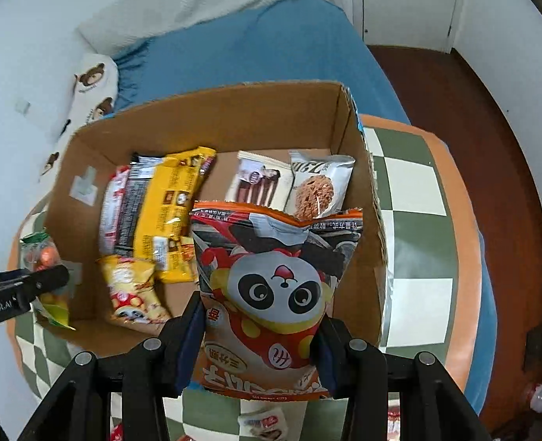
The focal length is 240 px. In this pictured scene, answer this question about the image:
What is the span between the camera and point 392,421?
18.6cm

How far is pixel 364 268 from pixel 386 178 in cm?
14.7

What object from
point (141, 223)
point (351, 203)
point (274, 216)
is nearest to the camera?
point (274, 216)

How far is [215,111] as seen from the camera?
234 mm

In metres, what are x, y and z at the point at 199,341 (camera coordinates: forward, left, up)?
(0.087, 0.029, -0.049)

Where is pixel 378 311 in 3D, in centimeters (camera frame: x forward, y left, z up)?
(14.5, -7.5, -6.0)

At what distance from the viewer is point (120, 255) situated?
0.809 ft

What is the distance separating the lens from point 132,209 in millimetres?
259

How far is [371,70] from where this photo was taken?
2.355 feet

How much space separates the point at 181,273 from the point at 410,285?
25.7 centimetres

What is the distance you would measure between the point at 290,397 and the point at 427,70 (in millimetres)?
2015

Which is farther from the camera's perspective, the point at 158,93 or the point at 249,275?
the point at 158,93

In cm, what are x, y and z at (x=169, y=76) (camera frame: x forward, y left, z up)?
(93.3, 46.9, 69.8)

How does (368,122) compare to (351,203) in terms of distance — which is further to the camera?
(368,122)

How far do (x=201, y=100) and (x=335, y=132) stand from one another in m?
0.147

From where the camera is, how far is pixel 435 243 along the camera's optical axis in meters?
0.236

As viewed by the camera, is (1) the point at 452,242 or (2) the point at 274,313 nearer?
(2) the point at 274,313

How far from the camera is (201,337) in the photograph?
0.090 m

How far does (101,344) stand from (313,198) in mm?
257

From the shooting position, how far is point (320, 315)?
8.7cm

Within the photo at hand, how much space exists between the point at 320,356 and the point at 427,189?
0.274 m

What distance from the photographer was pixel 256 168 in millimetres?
259

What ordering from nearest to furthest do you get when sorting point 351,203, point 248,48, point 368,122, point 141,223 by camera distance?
1. point 351,203
2. point 141,223
3. point 368,122
4. point 248,48
